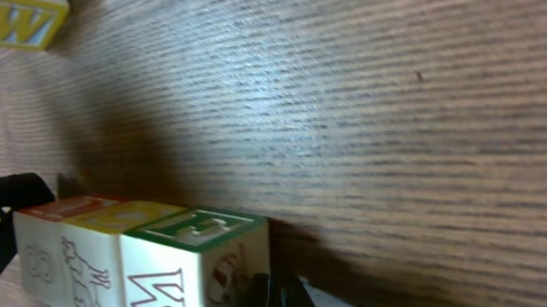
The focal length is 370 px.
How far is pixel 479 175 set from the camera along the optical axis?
77 mm

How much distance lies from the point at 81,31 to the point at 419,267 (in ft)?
0.47

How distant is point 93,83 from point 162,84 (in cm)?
3.9

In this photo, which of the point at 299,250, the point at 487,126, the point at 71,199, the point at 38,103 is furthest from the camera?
the point at 38,103

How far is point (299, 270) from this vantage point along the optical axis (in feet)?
0.34

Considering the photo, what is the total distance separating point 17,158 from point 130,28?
0.11m

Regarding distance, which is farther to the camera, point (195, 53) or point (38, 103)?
point (38, 103)

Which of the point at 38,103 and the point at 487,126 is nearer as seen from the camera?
the point at 487,126

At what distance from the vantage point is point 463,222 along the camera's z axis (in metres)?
0.08

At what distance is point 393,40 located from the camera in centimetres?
8.2

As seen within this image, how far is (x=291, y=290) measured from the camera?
8.0 centimetres

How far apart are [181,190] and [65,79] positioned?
75mm

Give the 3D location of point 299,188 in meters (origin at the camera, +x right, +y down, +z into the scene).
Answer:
(0.007, 0.009, 0.100)

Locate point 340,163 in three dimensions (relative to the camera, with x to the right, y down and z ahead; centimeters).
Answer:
(1.7, 0.2, 9.3)

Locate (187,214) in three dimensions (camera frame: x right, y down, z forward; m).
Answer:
(-0.026, 0.019, 0.115)

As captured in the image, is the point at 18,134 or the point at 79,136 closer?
the point at 79,136

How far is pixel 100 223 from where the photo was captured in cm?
10.9

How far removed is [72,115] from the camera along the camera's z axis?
0.504 ft

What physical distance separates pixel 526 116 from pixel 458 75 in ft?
0.05

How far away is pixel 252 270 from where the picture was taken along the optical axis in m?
0.10

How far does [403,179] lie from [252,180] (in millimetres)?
43

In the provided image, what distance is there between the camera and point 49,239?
115mm

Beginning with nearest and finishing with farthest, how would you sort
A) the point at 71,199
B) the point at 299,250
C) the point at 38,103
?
the point at 299,250, the point at 71,199, the point at 38,103
